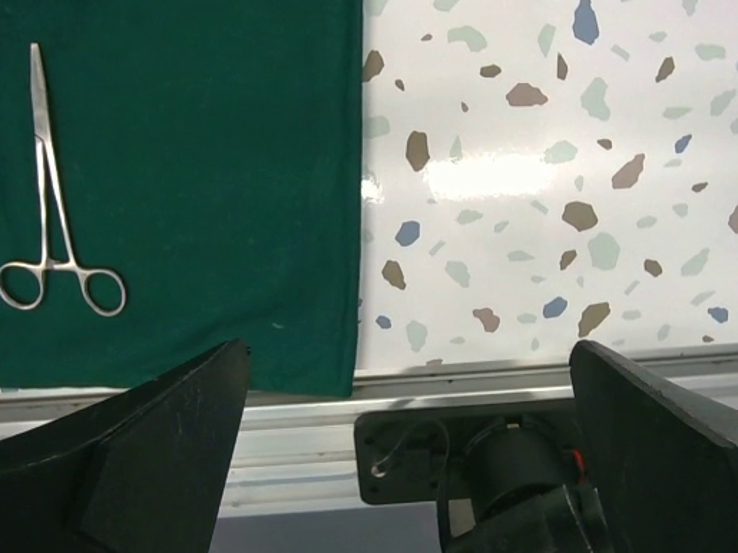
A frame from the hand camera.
how far away is the surface at (609,512) from the camera in this shot 115mm
What's the distance to the surface at (648,209) from the camera position? 306mm
From the surface at (596,367), how far is the surface at (648,209)? 218mm
What's the z-distance of the surface at (232,25) from the camera? 271mm
What's the camera's distance to the surface at (596,367)? 124mm
What's the distance from my viewpoint to the surface at (625,118)? 287mm
